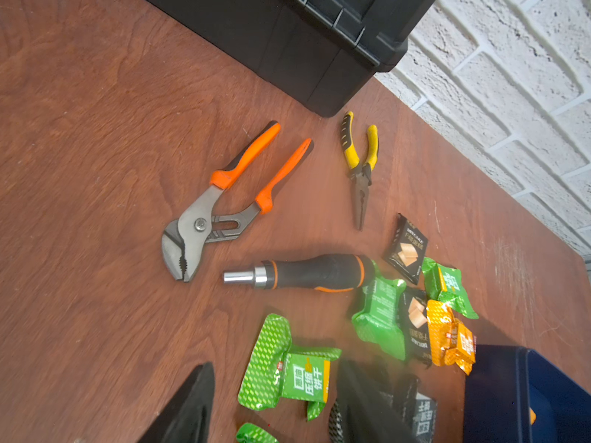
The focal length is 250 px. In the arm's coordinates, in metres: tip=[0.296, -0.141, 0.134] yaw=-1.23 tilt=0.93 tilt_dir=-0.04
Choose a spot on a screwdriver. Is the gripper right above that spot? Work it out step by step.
Screwdriver: pixel (333, 272)
Where the gripper would land: (210, 349)
Error right in the image ≈ 0.101 m
Error up in the image ≈ 0.061 m
Image right, in the arm's axes = (cos(yaw), sin(yaw)) = (cos(-1.23), sin(-1.23)) = (0.334, -0.942)
Image up, in the arm's axes = (-sin(yaw), cos(yaw)) = (0.942, 0.334)
Move = error right · image right + error up · image up = 0.101 · (0.334, -0.942) + 0.061 · (0.942, 0.334) = (0.091, -0.075) m
New position = tip + move = (0.296, -0.141) + (0.091, -0.075) = (0.387, -0.216) m
Length of the move = √(0.091² + (-0.075)²) = 0.118 m
Lined up (within 0.02 m)? 0.118 ≥ 0.02, so no
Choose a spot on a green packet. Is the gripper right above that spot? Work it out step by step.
Green packet: pixel (287, 370)
Where the gripper would land: (210, 349)
Error right in the image ≈ 0.059 m
Error up in the image ≈ -0.014 m
Image right, in the arm's axes = (cos(yaw), sin(yaw)) = (cos(-1.23), sin(-1.23)) = (0.334, -0.942)
Image up, in the arm's axes = (-sin(yaw), cos(yaw)) = (0.942, 0.334)
Move = error right · image right + error up · image up = 0.059 · (0.334, -0.942) + (-0.014) · (0.942, 0.334) = (0.007, -0.060) m
New position = tip + move = (0.296, -0.141) + (0.007, -0.060) = (0.303, -0.201) m
Length of the move = √(0.007² + (-0.060)²) = 0.060 m
Lined up (within 0.02 m)? 0.060 ≥ 0.02, so no
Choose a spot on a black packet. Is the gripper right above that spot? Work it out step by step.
Black packet: pixel (405, 252)
Where the gripper would land: (210, 349)
Error right in the image ≈ 0.228 m
Error up in the image ≈ 0.098 m
Image right, in the arm's axes = (cos(yaw), sin(yaw)) = (cos(-1.23), sin(-1.23)) = (0.334, -0.942)
Image up, in the arm's axes = (-sin(yaw), cos(yaw)) = (0.942, 0.334)
Move = error right · image right + error up · image up = 0.228 · (0.334, -0.942) + 0.098 · (0.942, 0.334) = (0.168, -0.182) m
New position = tip + move = (0.296, -0.141) + (0.168, -0.182) = (0.464, -0.323) m
Length of the move = √(0.168² + (-0.182)²) = 0.248 m
Lined up (within 0.02 m)? 0.248 ≥ 0.02, so no
